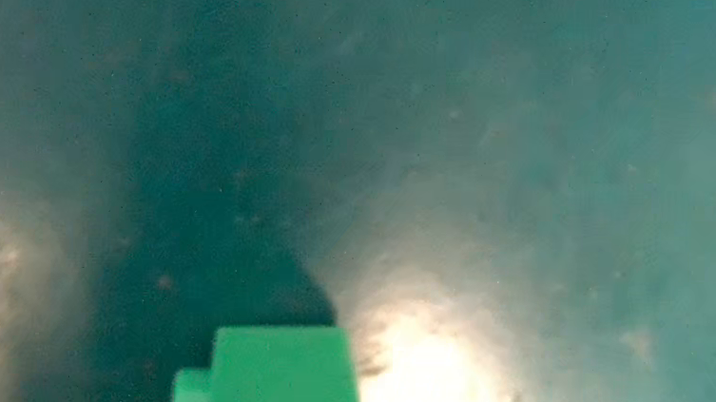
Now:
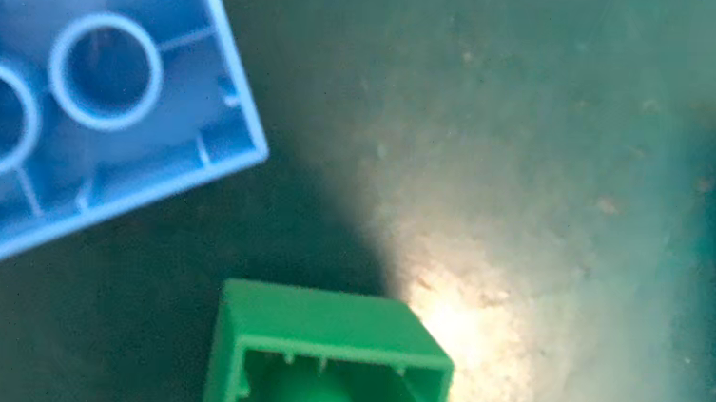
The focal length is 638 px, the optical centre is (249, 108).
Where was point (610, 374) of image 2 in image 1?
out of view
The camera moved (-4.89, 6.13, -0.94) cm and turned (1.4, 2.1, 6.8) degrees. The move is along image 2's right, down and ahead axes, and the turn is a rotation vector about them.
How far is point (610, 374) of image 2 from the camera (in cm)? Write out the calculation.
Match in image 1: out of view, so can't triangulate
Depth by eye ≈ 12.3 cm
